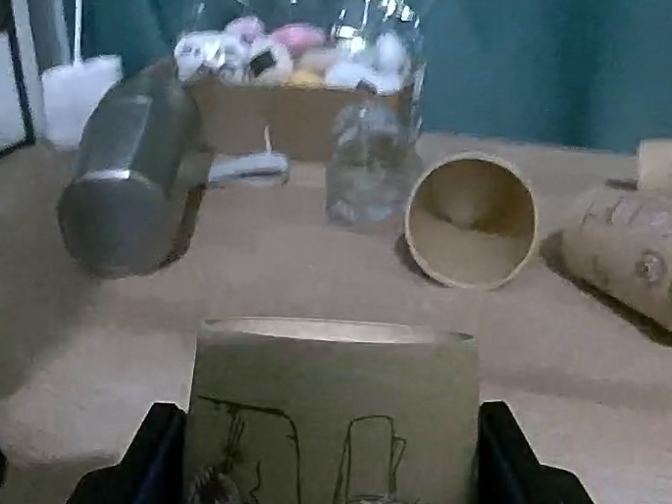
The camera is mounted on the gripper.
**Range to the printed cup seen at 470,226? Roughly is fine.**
About 14 inches from the camera.

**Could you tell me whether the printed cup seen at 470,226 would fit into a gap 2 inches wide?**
no

